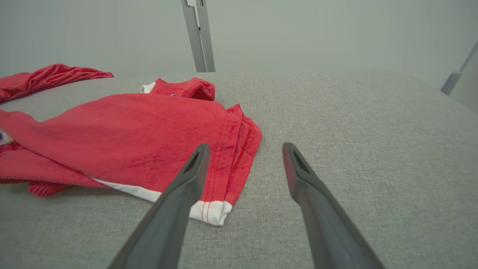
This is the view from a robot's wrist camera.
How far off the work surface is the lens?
~15.5 cm

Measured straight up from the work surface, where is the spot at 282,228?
~0.0 cm

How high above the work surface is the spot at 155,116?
~4.9 cm

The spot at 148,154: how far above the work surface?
~3.5 cm

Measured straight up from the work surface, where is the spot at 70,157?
~4.2 cm

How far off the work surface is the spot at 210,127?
~3.5 cm

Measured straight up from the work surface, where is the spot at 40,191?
~2.1 cm

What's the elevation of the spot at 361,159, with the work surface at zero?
~0.0 cm

